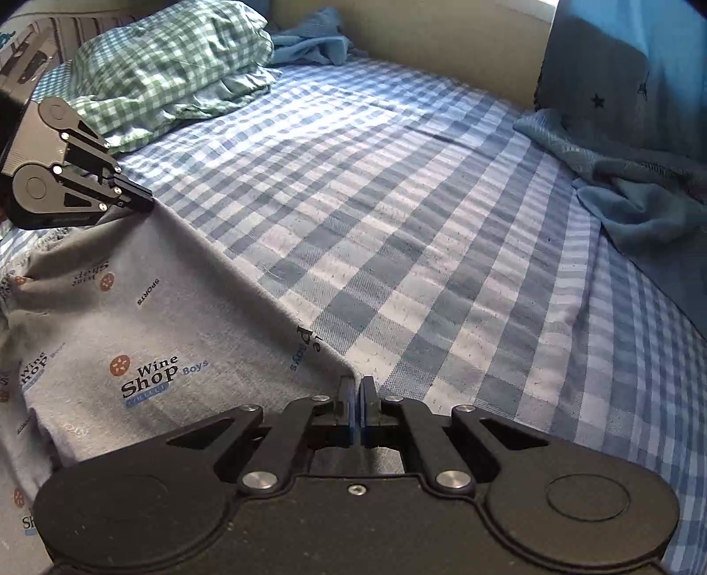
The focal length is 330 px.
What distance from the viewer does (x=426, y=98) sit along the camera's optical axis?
527 millimetres

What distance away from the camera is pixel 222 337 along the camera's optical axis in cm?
19.3

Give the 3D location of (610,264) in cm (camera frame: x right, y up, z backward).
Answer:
(30.1, 4.9, -30.9)

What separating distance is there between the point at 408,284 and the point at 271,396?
0.14 metres

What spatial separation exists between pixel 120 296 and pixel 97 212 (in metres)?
0.09

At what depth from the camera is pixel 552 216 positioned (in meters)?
0.35

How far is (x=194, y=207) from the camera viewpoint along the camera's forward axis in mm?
303

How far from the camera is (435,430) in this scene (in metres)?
0.08

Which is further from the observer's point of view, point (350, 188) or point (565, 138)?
point (565, 138)

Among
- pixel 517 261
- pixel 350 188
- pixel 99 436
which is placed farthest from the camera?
pixel 350 188

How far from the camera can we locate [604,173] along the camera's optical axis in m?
0.39

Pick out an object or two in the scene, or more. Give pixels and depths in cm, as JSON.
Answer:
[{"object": "green checked pillow", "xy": [177, 58], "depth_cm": 33.3}, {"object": "checked bedsheet", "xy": [442, 212], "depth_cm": 32.3}]

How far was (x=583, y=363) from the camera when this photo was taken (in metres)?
0.23

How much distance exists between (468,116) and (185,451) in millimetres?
615

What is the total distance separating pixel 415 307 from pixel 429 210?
0.409ft

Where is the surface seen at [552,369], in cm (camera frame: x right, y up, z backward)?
(15.5, -5.1, -22.8)

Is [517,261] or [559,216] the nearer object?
[517,261]

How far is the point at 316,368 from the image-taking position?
179 millimetres
